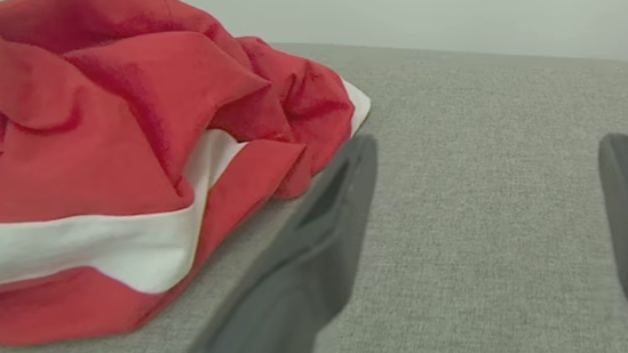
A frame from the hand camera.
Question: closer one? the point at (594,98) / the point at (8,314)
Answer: The point at (8,314).

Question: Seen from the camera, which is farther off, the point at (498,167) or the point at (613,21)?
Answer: The point at (613,21).

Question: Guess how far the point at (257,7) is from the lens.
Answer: 66 cm.

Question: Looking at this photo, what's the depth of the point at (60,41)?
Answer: 27 cm.

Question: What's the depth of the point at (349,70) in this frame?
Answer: 43 cm.

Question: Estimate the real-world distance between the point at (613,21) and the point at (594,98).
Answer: 26 cm.

